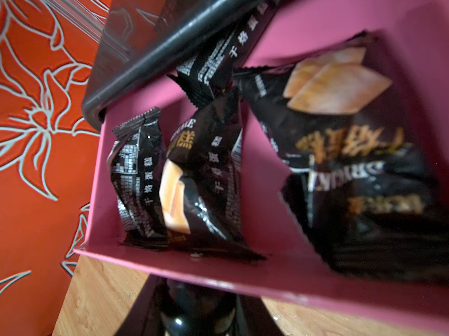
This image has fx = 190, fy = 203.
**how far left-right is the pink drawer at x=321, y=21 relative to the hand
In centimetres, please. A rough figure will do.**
right: 6 centimetres

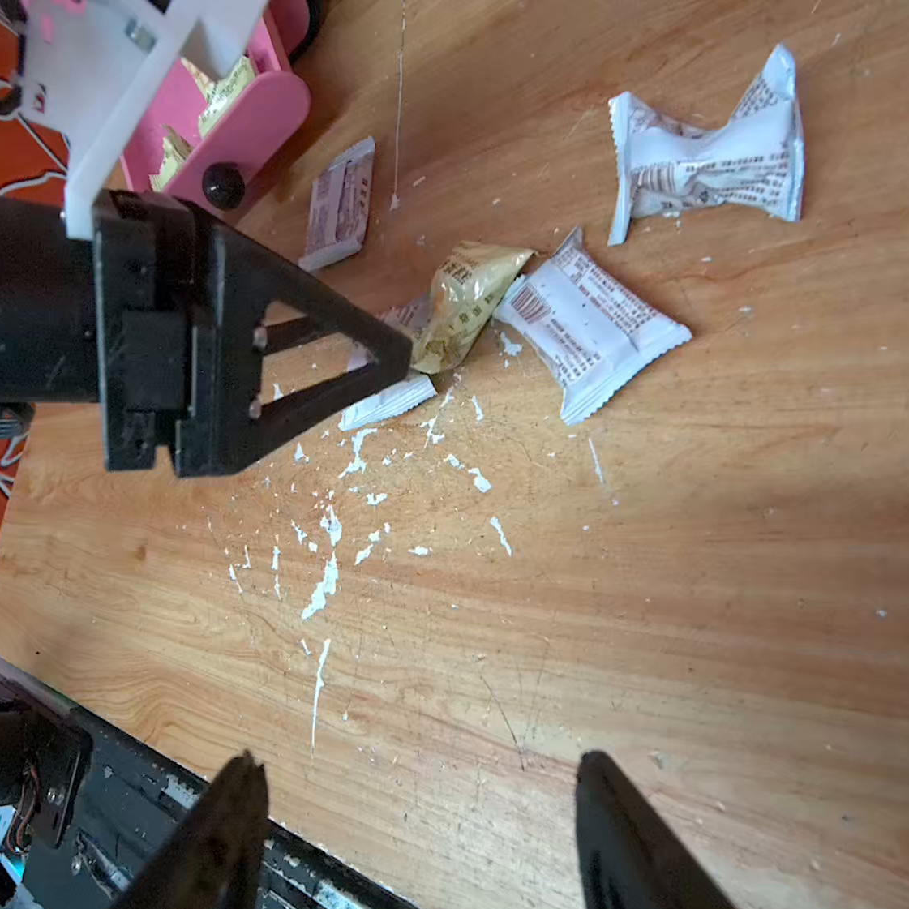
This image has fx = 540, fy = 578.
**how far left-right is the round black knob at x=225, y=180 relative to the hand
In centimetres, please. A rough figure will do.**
left: 15 centimetres

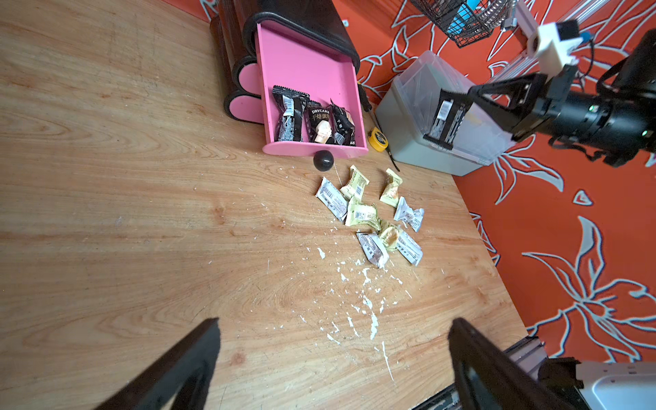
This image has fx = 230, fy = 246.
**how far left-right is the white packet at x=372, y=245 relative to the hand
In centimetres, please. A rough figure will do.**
right: 8 centimetres

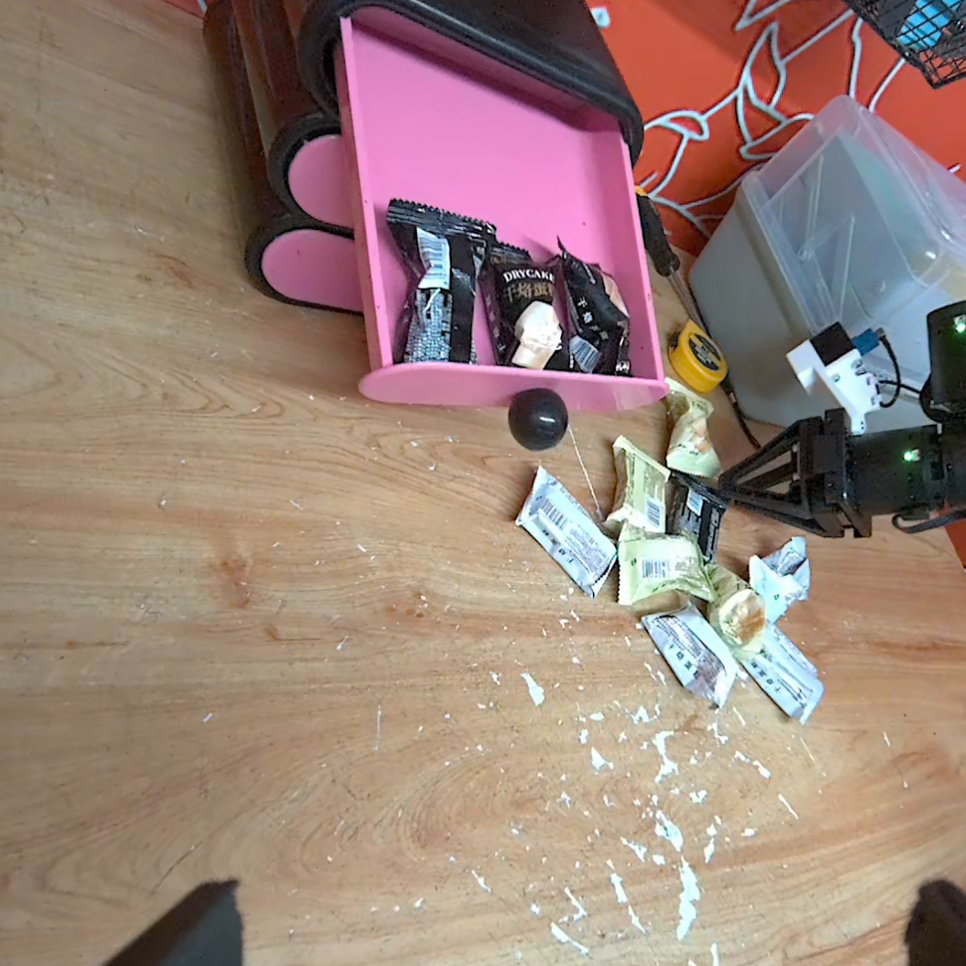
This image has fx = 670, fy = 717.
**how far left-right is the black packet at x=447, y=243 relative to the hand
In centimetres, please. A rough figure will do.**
left: 6 centimetres

